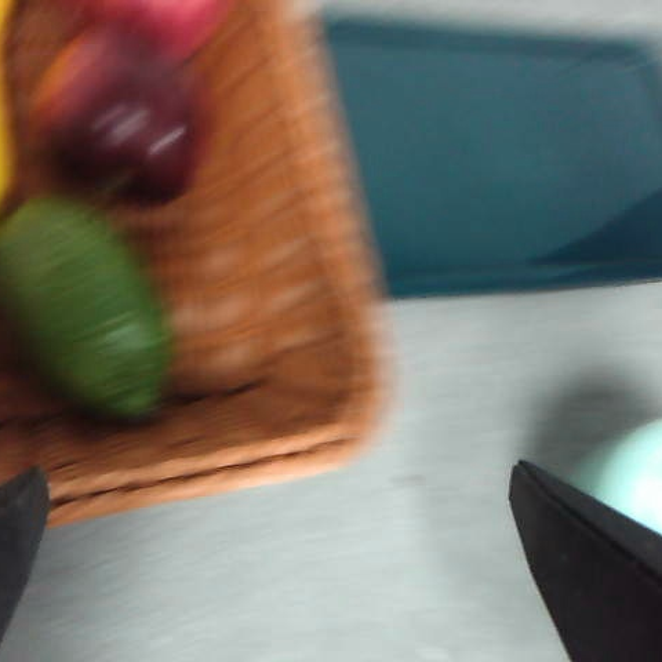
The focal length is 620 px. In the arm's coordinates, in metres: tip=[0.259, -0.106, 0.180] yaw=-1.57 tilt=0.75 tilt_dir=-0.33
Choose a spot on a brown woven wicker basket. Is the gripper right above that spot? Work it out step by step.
Brown woven wicker basket: at (261, 262)
Going straight down, the gripper lands at: (180, 522)
Gap right in the image ~ 0.026 m
Gap up in the image ~ 0.108 m
Image right, in the arm's axes = (cos(yaw), sin(yaw)) = (cos(-1.57), sin(-1.57)) = (0.001, -1.000)
Image up, in the arm's axes = (-sin(yaw), cos(yaw)) = (1.000, 0.001)
Move = gap right * image right + gap up * image up = 0.026 * (0.001, -1.000) + 0.108 * (1.000, 0.001) = (0.108, -0.026) m
Target = tip + move = (0.259, -0.106) + (0.108, -0.026) = (0.367, -0.132) m
Distance to move = sqrt(0.108**2 + (-0.026)**2) = 0.111 m
Lined up (within 0.02 m)? 0.111 >= 0.02, so no
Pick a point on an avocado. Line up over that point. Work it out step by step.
Avocado: at (83, 306)
Going straight down, the gripper lands at: (180, 522)
Gap right in the image ~ -0.045 m
Gap up in the image ~ 0.069 m
Image right, in the arm's axes = (cos(yaw), sin(yaw)) = (cos(-1.57), sin(-1.57)) = (0.001, -1.000)
Image up, in the arm's axes = (-sin(yaw), cos(yaw)) = (1.000, 0.001)
Move = gap right * image right + gap up * image up = -0.045 * (0.001, -1.000) + 0.069 * (1.000, 0.001) = (0.069, 0.045) m
Target = tip + move = (0.259, -0.106) + (0.069, 0.045) = (0.328, -0.061) m
Distance to move = sqrt(0.069**2 + 0.045**2) = 0.082 m
Lined up already (within 0.02 m)? 0.082 >= 0.02, so no
